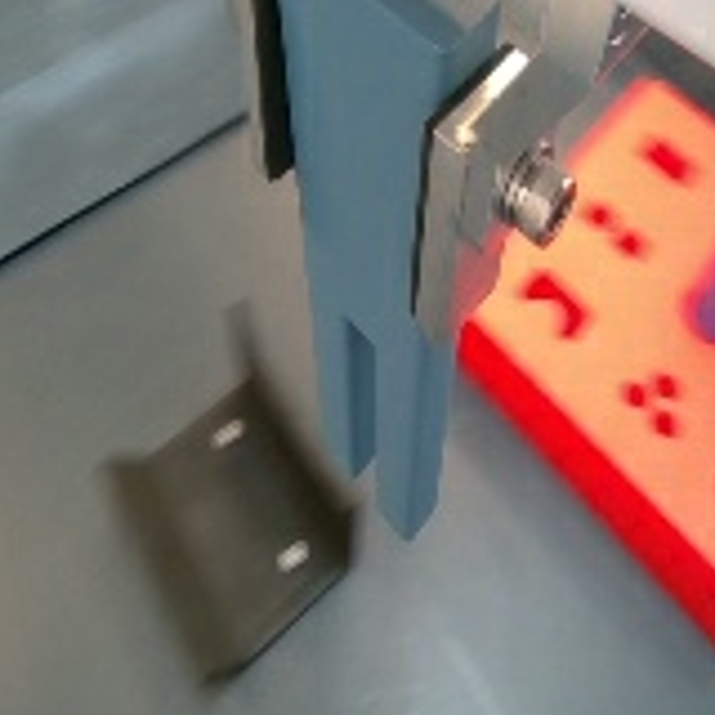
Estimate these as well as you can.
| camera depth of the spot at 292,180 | 55 centimetres |
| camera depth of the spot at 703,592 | 40 centimetres |
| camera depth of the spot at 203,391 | 47 centimetres |
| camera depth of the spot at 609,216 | 49 centimetres |
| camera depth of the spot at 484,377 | 47 centimetres |
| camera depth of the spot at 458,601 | 42 centimetres |
